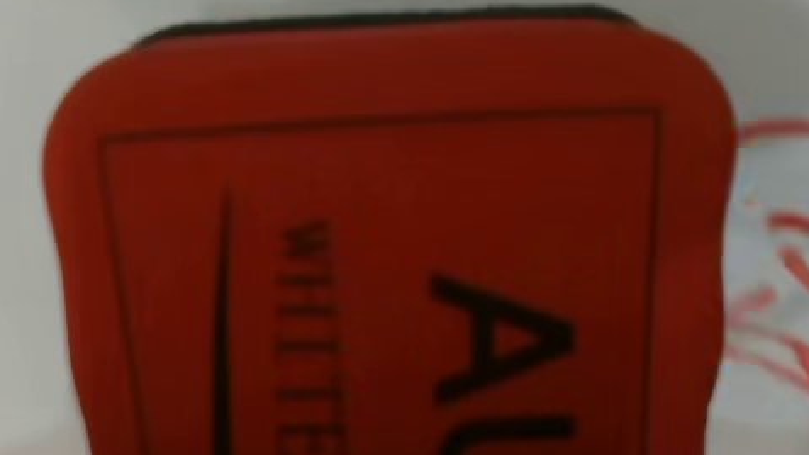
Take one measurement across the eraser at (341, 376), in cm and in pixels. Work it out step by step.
Real size ≈ 5.7 cm
Edge pixels: (73, 376), (716, 376)
Apparent size = 716 − 73 = 643 px
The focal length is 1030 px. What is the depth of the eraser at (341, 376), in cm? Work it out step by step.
Depth = focal length × real size ÷ apparent size = 1030 × 5.7 ÷ 643 = 9.1 cm
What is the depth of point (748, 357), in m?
0.205
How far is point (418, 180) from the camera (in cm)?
8.7
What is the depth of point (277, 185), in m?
0.087
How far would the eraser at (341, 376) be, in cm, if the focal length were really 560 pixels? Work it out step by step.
Depth = focal length × real size ÷ apparent size = 560 × 5.7 ÷ 643 = 5.0 cm
